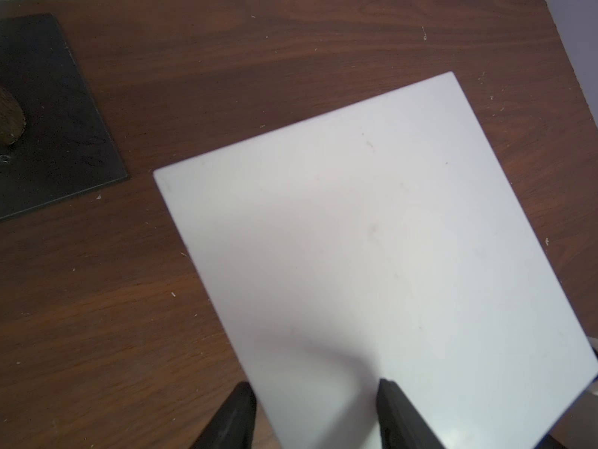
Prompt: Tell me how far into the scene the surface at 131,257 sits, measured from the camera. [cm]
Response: 21.1 centimeters

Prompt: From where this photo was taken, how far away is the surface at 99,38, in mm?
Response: 245 millimeters

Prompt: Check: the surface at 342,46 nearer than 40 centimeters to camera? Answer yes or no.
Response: Yes

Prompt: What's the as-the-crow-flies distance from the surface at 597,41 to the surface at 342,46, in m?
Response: 0.489 meters

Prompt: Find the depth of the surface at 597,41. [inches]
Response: 16.8 inches

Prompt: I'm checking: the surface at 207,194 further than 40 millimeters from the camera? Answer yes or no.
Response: Yes

